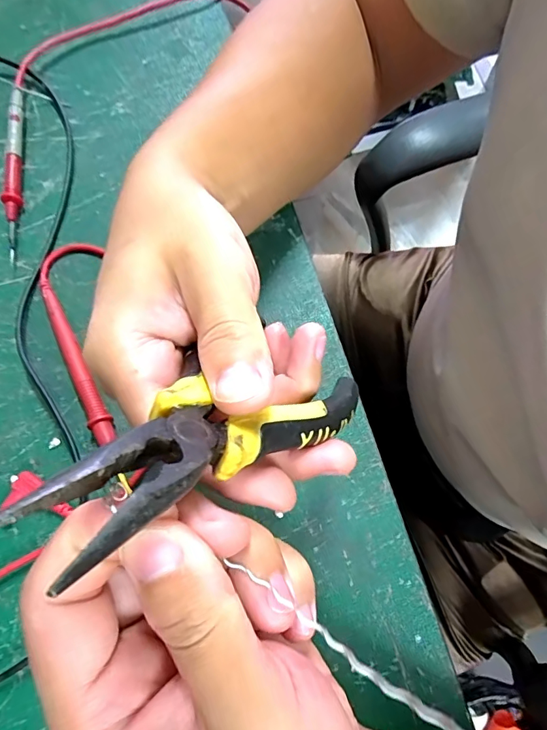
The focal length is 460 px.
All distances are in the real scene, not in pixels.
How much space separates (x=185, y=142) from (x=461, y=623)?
0.45 m

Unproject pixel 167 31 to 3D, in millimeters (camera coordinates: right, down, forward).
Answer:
(-77, -238, 388)

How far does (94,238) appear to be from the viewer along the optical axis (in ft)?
1.06

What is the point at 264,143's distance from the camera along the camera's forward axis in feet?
0.83

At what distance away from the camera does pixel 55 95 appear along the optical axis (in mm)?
368

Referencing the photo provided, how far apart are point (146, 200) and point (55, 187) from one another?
7.50 inches

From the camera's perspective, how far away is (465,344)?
1.100 feet

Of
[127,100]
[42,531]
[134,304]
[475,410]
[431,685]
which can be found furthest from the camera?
[127,100]

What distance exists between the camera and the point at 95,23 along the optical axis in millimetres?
381

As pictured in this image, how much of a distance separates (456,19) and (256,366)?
0.26 m

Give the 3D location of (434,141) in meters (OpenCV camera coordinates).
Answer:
(0.160, -0.209, 0.487)

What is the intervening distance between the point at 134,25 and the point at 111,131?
0.09 metres

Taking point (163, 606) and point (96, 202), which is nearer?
point (163, 606)

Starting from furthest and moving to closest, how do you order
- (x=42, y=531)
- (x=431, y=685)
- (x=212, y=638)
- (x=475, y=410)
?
(x=475, y=410) > (x=42, y=531) > (x=431, y=685) > (x=212, y=638)

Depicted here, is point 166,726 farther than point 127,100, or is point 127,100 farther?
point 127,100

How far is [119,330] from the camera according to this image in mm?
154

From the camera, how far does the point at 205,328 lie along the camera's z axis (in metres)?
0.15

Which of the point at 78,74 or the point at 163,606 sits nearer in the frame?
the point at 163,606

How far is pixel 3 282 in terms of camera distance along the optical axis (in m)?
0.31

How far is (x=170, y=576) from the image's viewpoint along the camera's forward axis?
0.353 ft

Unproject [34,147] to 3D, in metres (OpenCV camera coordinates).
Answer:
(-0.165, -0.142, 0.351)

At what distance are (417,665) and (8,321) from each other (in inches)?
12.64

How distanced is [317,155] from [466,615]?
1.346 ft
